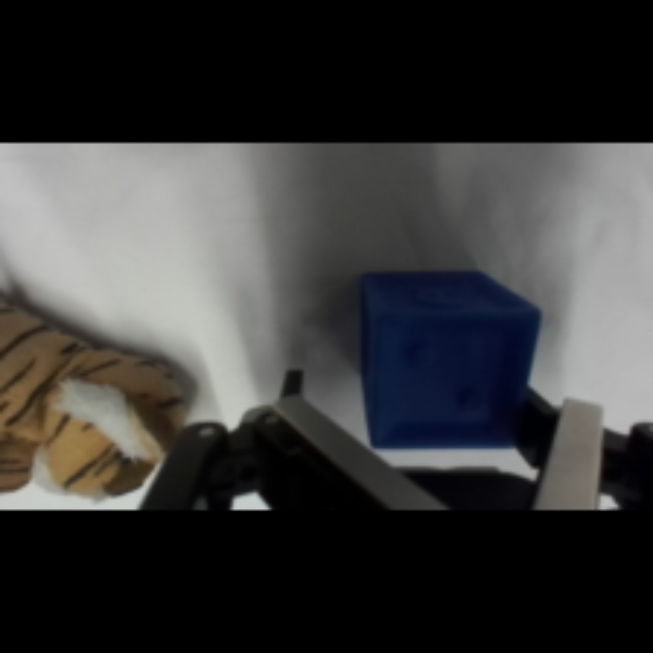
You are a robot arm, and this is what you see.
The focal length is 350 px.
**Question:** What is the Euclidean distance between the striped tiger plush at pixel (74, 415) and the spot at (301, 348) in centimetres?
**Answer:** about 9.1 centimetres

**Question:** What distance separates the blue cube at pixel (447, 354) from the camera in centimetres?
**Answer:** about 11.4 centimetres

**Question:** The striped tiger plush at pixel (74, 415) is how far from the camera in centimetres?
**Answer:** about 12.8 centimetres

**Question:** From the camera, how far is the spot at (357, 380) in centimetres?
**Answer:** about 17.2 centimetres

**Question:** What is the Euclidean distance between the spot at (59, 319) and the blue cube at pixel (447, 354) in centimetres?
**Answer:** about 16.7 centimetres

